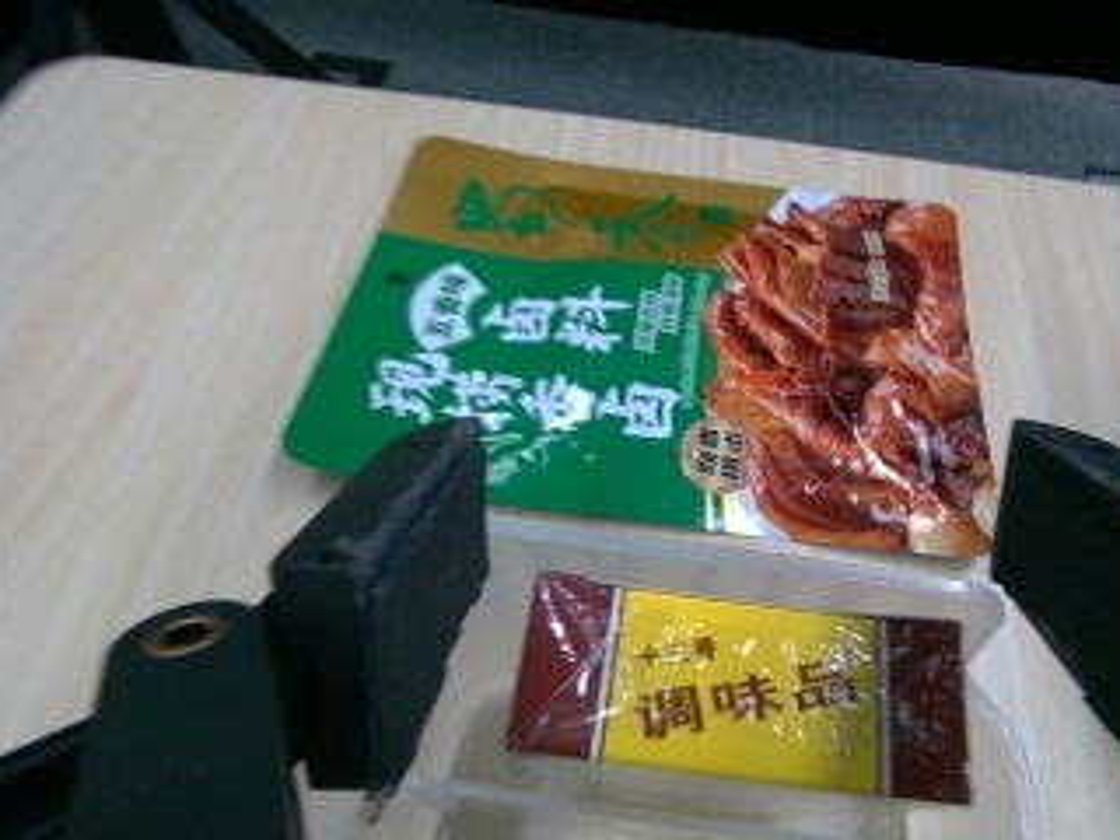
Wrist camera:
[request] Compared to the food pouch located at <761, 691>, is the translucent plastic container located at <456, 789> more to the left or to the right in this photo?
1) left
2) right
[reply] 1
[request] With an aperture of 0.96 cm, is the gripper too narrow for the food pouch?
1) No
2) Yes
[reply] 2
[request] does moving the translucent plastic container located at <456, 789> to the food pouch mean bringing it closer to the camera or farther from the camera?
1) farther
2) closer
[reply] 2
